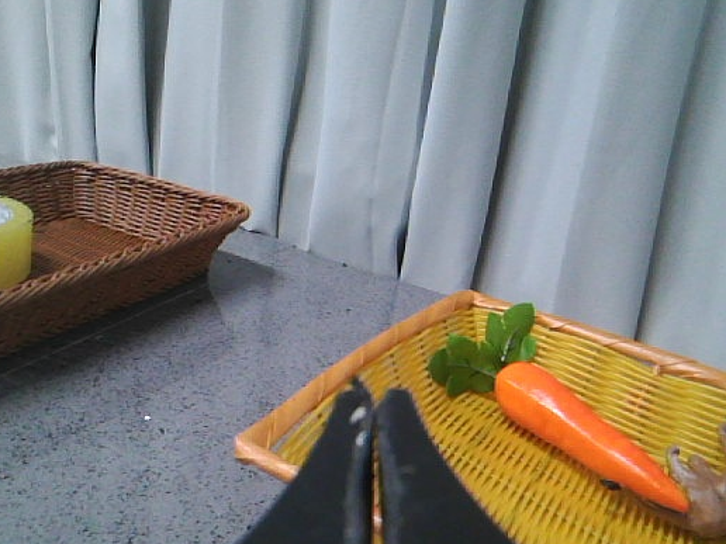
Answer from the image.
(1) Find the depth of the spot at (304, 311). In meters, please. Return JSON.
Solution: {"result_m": 0.63}
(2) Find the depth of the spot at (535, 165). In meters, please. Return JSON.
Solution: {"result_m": 0.67}
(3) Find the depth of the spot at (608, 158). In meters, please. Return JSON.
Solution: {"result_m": 0.62}
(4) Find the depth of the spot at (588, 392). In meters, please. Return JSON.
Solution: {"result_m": 0.50}
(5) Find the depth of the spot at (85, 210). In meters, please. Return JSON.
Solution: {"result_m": 0.74}
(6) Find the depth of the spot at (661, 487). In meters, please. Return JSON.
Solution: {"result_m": 0.39}
